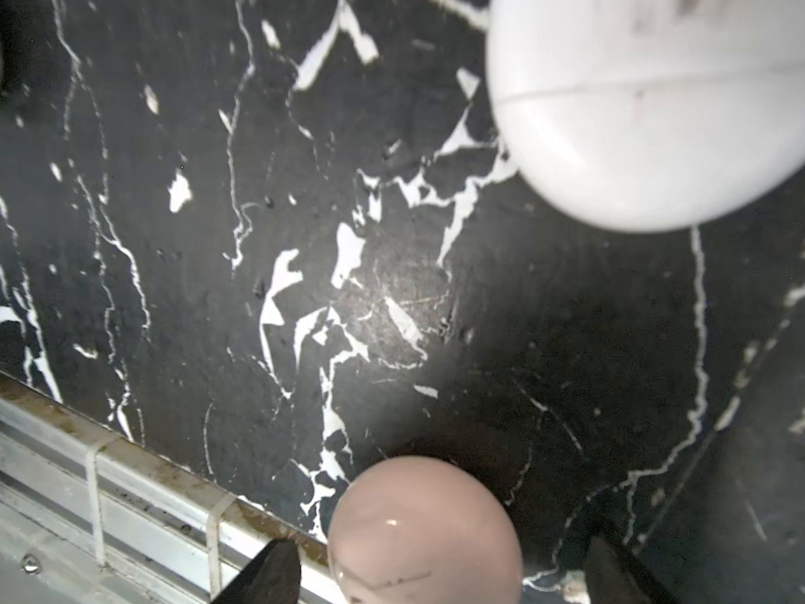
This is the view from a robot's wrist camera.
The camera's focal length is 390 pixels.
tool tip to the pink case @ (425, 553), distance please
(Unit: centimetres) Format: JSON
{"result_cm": 1.1}
